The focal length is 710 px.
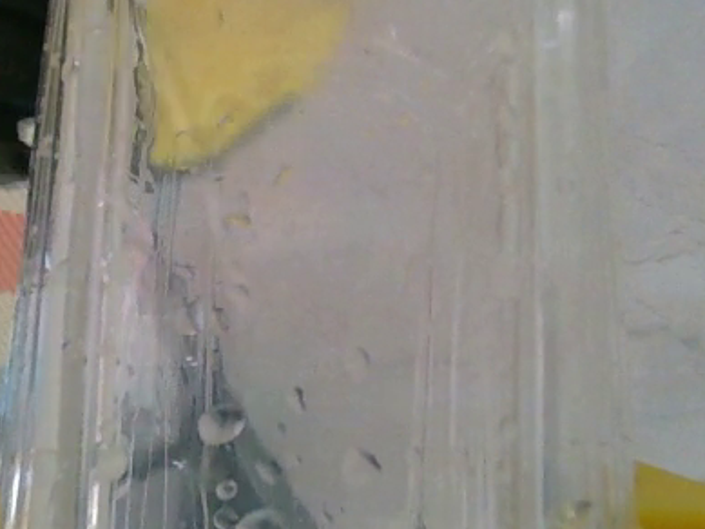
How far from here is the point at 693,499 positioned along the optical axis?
0.256 ft

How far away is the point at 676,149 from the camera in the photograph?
28.3 cm

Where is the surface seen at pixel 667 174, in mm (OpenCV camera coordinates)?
(121, -35, 284)

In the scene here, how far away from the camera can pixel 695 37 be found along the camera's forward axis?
0.931 feet

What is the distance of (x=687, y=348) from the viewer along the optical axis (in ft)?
0.879

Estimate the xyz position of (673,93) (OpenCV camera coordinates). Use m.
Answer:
(0.125, -0.068, 0.287)

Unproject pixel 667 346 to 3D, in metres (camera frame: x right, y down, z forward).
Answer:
(0.114, 0.030, 0.274)

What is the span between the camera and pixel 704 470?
0.258m

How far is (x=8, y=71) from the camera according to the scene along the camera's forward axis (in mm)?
153

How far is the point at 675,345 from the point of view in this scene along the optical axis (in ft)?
0.891

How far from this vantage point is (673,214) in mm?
280

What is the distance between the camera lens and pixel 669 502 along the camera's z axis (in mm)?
77
